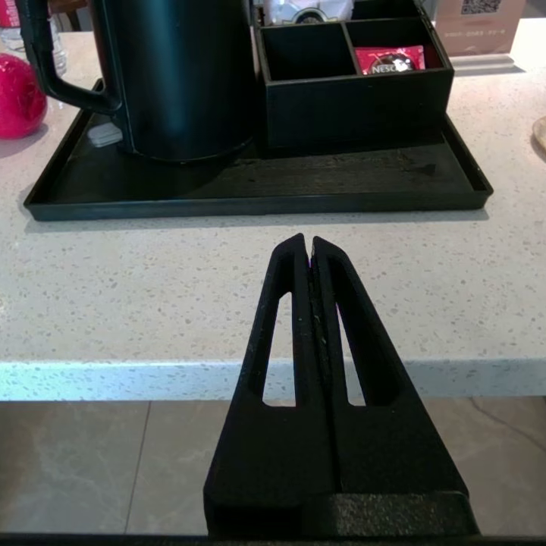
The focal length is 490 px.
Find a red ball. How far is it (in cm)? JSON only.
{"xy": [1, 95], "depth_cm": 43.8}
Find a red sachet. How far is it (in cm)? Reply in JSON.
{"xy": [381, 59], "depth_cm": 46.5}
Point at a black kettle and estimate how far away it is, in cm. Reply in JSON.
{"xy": [176, 97], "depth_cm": 39.7}
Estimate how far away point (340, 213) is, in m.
0.385
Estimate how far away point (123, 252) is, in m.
0.361
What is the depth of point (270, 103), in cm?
42.0
